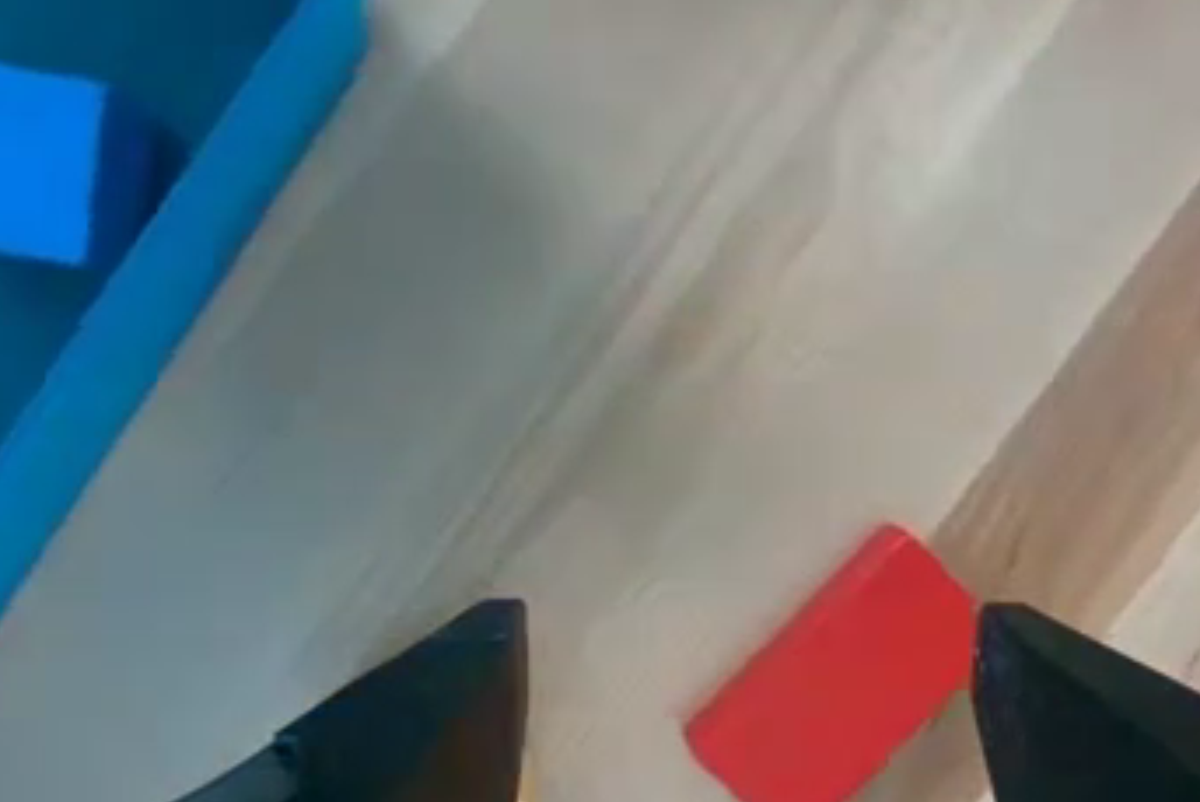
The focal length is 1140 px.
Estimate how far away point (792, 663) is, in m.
0.22
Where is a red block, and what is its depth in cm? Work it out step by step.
Position in the image: (851, 677)
Endpoints: (736, 791), (951, 576)
Span in the image = √((951 - 736)² + (791 - 576)²) = 304 px
Real span ≈ 5.9 cm
Distance = focal length × real span / span in the image = 1140 × 5.9 / 304 = 22.1 cm
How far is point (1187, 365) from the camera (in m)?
0.23
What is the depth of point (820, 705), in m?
0.22
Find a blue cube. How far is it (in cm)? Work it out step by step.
Position in the image: (26, 155)
Endpoints: (11, 252), (39, 72)
Span in the image = √((39 - 11)² + (252 - 72)²) = 182 px
Real span ≈ 2.9 cm
Distance = focal length × real span / span in the image = 1140 × 2.9 / 182 = 18.2 cm
